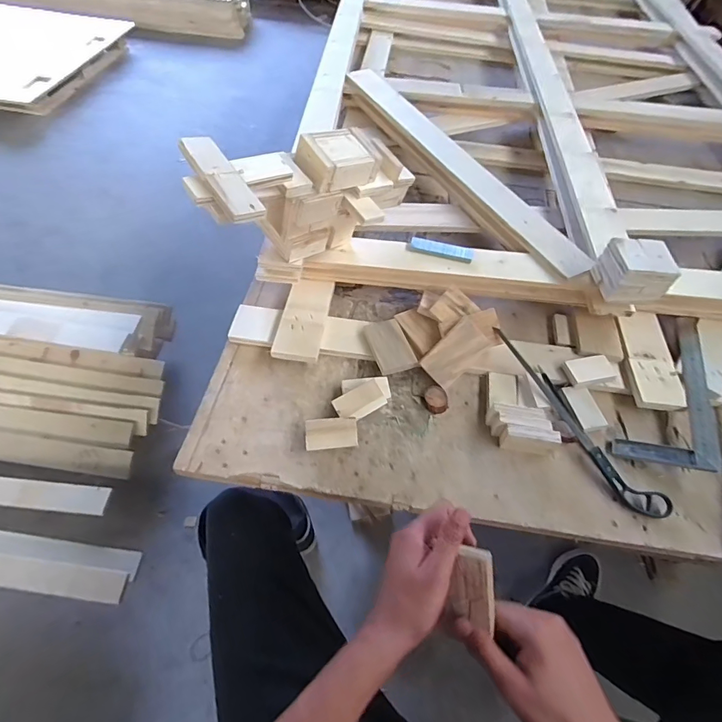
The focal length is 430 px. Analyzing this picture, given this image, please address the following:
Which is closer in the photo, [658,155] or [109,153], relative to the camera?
[658,155]

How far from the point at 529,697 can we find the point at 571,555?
0.846 metres

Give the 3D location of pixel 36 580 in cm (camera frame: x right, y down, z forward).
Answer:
(-73.8, 49.8, 97.9)

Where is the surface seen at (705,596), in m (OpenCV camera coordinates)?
(0.845, 0.577, 1.056)

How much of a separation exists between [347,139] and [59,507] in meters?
1.105

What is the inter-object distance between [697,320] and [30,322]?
65.12 inches

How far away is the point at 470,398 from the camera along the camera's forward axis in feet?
2.182

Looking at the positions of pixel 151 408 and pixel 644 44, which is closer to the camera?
pixel 151 408

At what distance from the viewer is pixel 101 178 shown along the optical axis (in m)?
2.243

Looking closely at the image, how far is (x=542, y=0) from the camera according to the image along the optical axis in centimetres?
189.6

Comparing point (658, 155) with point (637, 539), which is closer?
point (637, 539)

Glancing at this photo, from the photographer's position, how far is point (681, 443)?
25.04 inches

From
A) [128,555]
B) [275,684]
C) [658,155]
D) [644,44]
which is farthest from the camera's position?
[644,44]

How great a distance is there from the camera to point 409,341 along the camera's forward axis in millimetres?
691

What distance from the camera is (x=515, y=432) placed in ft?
1.946

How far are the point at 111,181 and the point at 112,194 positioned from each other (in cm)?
12.3

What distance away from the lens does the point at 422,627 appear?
14.96 inches

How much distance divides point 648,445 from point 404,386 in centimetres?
35.1

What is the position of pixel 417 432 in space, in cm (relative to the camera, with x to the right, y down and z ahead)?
(8.3, 10.4, 63.3)

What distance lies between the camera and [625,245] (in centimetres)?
64.7

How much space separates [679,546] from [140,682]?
1126 millimetres

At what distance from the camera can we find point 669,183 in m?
1.047

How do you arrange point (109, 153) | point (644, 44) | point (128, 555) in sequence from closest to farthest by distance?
point (128, 555), point (644, 44), point (109, 153)
